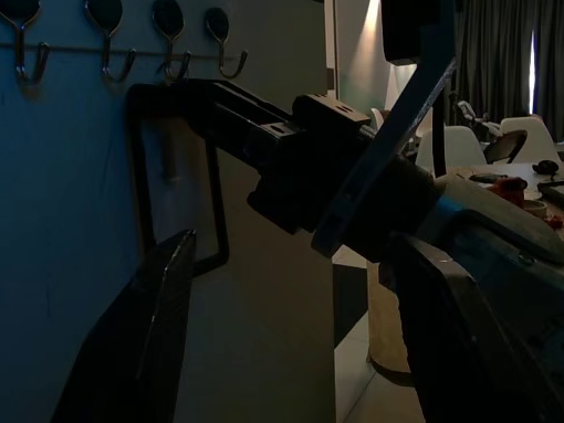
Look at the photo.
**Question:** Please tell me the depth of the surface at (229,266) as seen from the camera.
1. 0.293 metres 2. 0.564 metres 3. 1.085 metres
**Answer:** 1

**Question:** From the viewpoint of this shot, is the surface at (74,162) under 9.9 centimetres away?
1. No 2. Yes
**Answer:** 1

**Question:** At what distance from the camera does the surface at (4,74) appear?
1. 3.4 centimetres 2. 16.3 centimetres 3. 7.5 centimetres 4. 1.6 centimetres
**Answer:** 2

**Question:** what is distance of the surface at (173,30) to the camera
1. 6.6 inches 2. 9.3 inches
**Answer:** 2

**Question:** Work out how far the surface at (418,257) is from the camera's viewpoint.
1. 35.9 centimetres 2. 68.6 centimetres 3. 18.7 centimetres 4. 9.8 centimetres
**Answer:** 4

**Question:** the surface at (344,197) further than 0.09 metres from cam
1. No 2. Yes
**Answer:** 2

